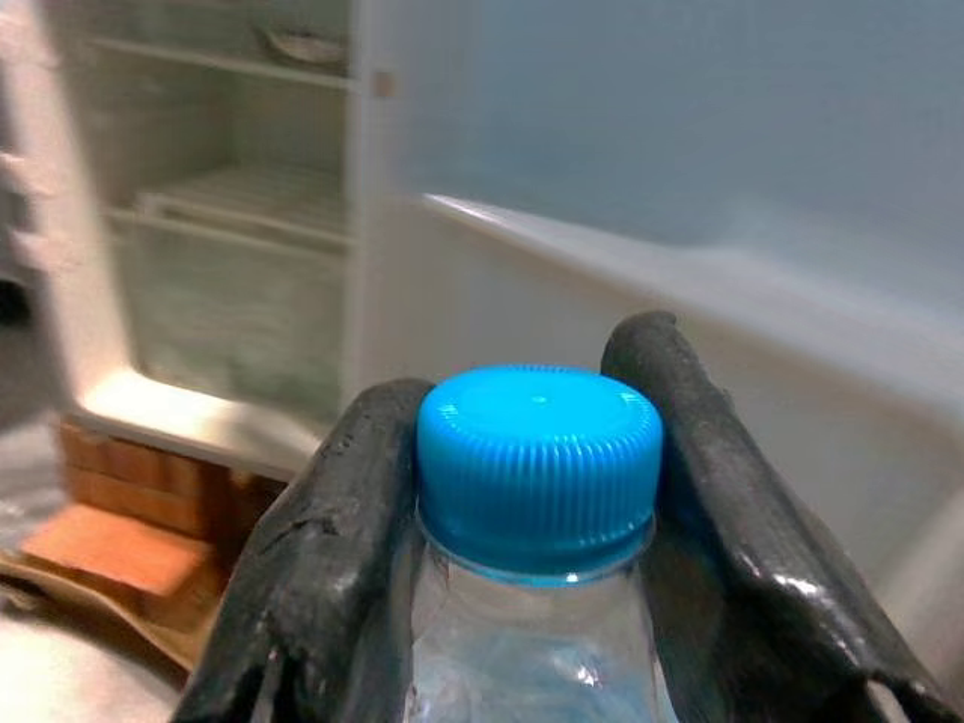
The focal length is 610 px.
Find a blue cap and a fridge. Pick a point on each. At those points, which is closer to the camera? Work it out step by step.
Blue cap: pixel (539, 455), depth ≈ 6.5 cm
Fridge: pixel (440, 240), depth ≈ 36.9 cm
Depths: 6.5 < 36.9
Answer: blue cap
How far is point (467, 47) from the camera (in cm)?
33.2
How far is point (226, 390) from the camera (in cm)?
75.8
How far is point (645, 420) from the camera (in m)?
0.07
